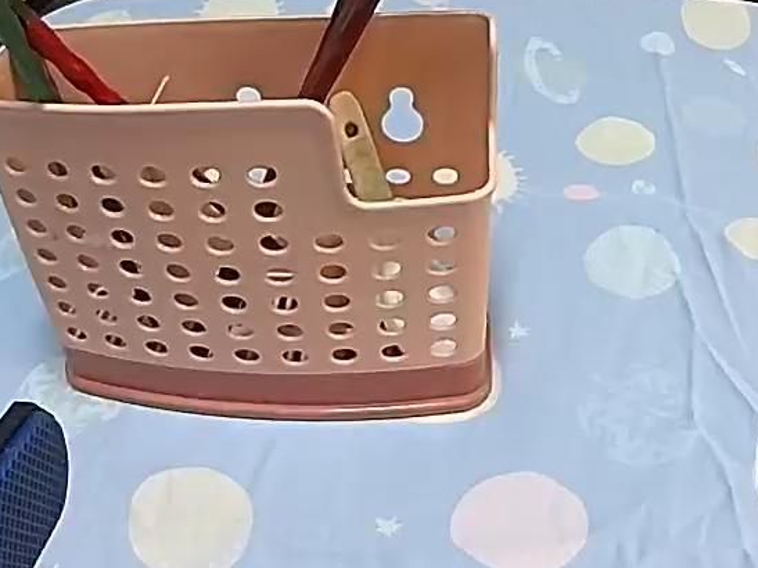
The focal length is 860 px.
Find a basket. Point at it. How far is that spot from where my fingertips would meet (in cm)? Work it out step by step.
Where the fingertips would meet: at (422, 409), depth ≈ 12.9 cm
Basket: at (204, 256), depth ≈ 29.2 cm
Forward = object depth − fingertip depth = 29.2 − 12.9 = 16.3 cm
Right of the fingertips ≈ -7.4 cm
Down from the fingertips ≈ -0.7 cm
Total distance = √(forward² + right² + down²) = √(16.3² + (-7.4)² + (-0.7)²) = 17.9 cm
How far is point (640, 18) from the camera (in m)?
0.575
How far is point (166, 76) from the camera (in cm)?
32.3
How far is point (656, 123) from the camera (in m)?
0.495
